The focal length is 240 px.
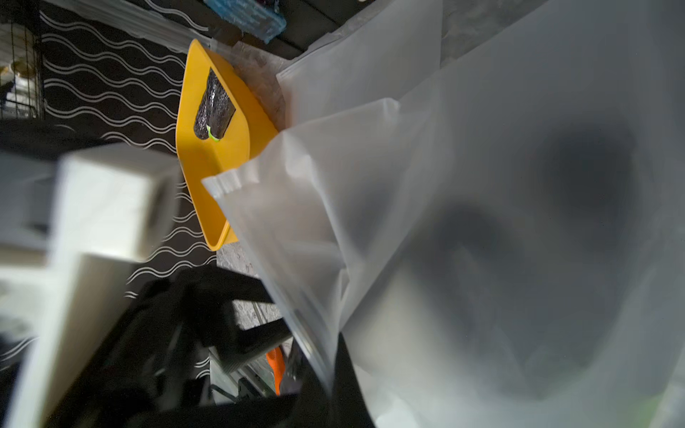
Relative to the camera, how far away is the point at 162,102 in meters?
0.590

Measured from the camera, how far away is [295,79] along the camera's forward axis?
0.356 meters

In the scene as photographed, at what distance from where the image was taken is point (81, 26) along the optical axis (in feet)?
1.630

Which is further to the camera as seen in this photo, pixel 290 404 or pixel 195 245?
pixel 195 245

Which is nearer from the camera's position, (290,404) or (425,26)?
(290,404)

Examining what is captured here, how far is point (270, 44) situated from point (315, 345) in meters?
0.343

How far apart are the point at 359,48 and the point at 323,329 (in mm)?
283

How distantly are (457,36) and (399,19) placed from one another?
6.7cm

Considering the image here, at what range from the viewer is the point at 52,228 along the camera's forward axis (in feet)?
0.216

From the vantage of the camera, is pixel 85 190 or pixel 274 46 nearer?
pixel 85 190

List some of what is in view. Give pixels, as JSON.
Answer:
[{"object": "bag", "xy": [407, 186]}]

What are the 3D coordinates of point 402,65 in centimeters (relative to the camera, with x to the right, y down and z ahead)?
(7.0, -13.3, 23.8)

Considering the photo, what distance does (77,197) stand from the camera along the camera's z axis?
0.065 meters

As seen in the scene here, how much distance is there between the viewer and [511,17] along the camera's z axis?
0.176 meters

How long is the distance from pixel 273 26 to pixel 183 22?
19.39 inches

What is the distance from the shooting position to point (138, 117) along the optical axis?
55.5 centimetres

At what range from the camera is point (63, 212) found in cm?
6.5

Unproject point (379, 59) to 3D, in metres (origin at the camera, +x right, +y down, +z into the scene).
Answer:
(0.050, -0.150, 0.256)
